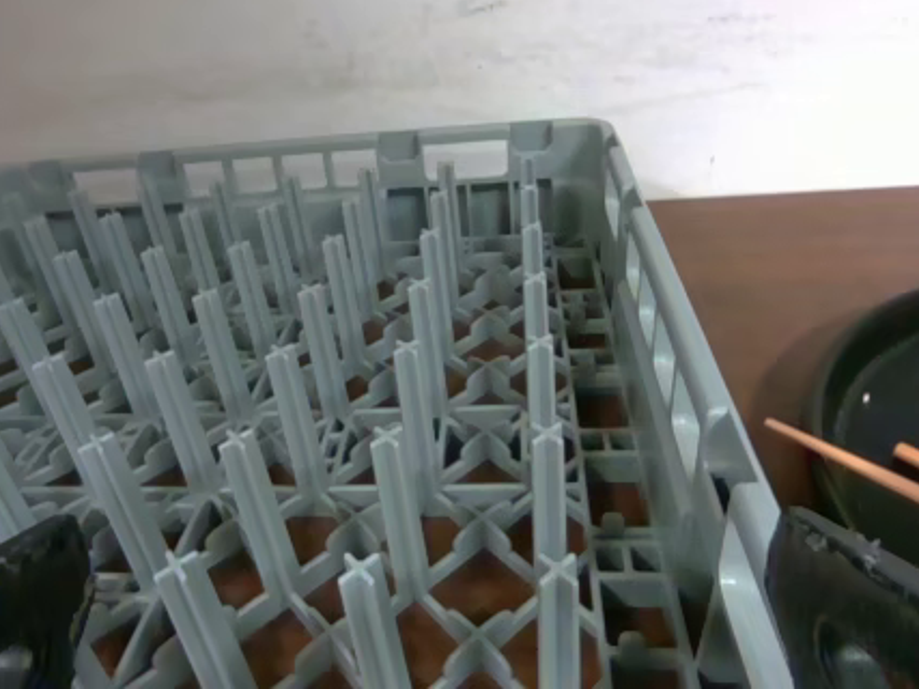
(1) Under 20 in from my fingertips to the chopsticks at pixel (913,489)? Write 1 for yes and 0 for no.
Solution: 1
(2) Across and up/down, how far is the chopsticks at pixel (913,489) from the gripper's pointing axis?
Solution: 7.5 in right, 4.6 in down
